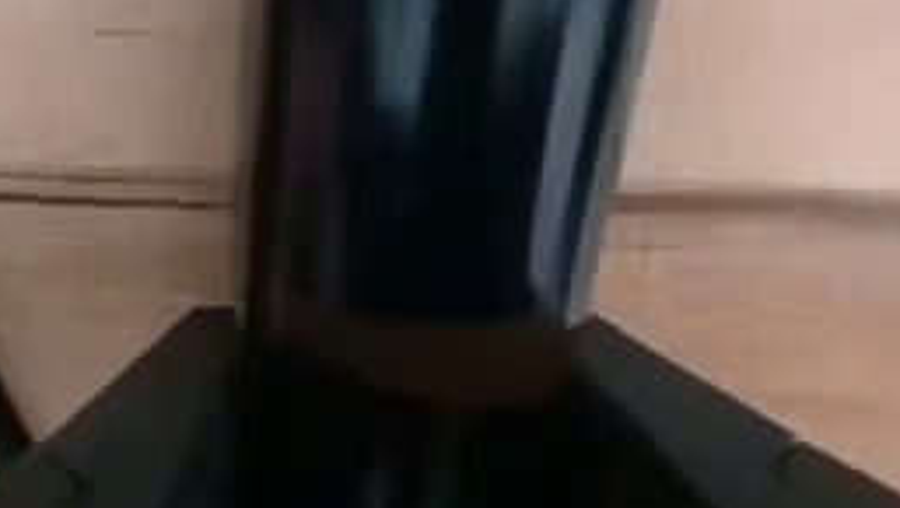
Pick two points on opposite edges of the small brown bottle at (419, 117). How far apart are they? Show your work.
Real size ≈ 2.7 cm
Endpoints: (247, 113), (625, 123)
Size in the image = √((625 − 247)² + (123 − 113)²) = 378 px
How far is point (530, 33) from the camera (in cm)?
7.5
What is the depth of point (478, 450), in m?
0.083
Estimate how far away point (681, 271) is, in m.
0.123
